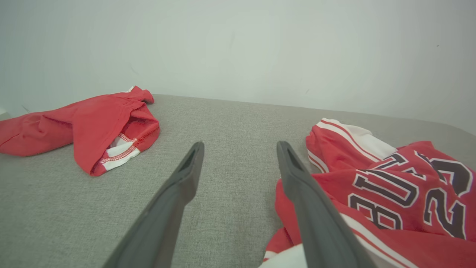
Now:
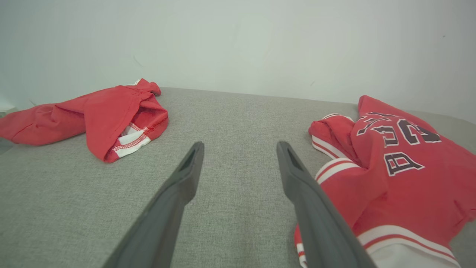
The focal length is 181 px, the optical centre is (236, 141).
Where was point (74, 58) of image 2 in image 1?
[68, 64]
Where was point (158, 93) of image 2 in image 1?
[151, 102]
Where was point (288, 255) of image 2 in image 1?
out of view
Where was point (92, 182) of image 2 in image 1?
[77, 197]
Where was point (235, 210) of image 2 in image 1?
[225, 228]
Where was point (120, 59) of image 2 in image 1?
[115, 65]
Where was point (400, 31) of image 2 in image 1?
[394, 40]
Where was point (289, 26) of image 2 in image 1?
[284, 35]
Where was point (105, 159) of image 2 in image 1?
[91, 172]
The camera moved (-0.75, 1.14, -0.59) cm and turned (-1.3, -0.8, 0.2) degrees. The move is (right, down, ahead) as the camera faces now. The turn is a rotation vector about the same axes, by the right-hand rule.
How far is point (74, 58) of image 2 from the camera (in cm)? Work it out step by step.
Same point in image 1: (68, 64)
Lens distortion: too large to triangulate
Depth ≈ 57.8 cm
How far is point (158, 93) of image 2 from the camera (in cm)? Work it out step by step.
Same point in image 1: (151, 102)
Lens distortion: small
Without the rotation = (151, 102) rotated by (1.3, 0.8, -0.2) degrees = (153, 98)
Disparity in x = 153 - 158 = -5 px, too small to triangulate
Depth ≈ 40.2 cm
